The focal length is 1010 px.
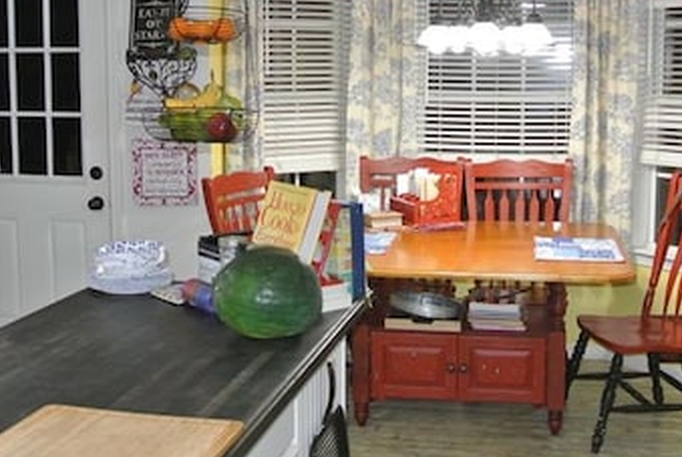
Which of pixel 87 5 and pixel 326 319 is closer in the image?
pixel 326 319

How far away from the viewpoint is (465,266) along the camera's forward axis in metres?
3.79

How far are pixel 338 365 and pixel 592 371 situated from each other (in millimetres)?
2819

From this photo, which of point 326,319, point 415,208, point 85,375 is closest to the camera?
point 85,375

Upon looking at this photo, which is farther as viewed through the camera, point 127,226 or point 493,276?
point 127,226

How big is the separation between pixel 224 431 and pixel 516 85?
3828mm

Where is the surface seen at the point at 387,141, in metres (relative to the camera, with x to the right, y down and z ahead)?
(0.23, -0.44, 5.10)

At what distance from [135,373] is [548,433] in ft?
8.42

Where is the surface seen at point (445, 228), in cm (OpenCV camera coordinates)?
(47, 0, 453)

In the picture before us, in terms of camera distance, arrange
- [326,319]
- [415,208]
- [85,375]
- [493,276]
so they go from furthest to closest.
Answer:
[415,208] > [493,276] > [326,319] > [85,375]

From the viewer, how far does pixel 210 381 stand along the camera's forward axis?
6.20ft

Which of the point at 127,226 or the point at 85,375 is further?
the point at 127,226

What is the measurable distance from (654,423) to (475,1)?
2021mm

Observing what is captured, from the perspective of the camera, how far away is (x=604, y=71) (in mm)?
4869

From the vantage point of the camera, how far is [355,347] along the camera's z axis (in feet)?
13.6

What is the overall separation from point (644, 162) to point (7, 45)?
10.3 ft

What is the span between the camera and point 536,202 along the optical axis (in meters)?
4.86

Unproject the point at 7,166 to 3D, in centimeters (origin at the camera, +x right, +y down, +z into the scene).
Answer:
(-163, -31, 498)

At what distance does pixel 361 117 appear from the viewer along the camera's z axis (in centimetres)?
507

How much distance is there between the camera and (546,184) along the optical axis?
486 centimetres

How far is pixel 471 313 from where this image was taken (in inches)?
163

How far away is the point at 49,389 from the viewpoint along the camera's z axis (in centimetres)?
185

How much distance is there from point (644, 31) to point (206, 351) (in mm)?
3459
